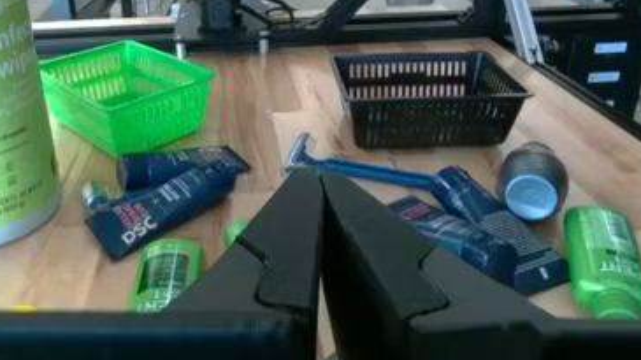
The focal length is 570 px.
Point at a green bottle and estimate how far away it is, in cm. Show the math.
Pixel: (610, 285)
Edges: (571, 268), (640, 258)
Span in the image = √((640 - 571)² + (268 - 258)²) = 70 px
Physical span ≈ 4.1 cm
Depth = focal length × physical span / span in the image = 570 × 4.1 / 70 = 33.4 cm
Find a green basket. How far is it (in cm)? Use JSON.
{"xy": [115, 111], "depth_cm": 47.1}
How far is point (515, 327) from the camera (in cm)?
3.9
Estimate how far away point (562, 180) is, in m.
0.385
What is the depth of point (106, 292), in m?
0.348
